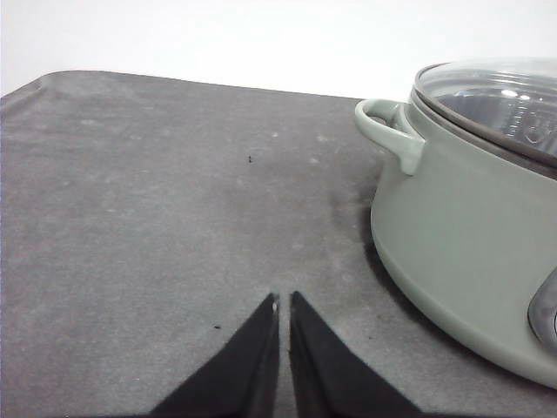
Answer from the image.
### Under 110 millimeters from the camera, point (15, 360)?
No

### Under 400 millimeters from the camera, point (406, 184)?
Yes

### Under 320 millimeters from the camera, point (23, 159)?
No

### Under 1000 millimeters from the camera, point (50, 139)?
Yes

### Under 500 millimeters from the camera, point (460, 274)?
Yes

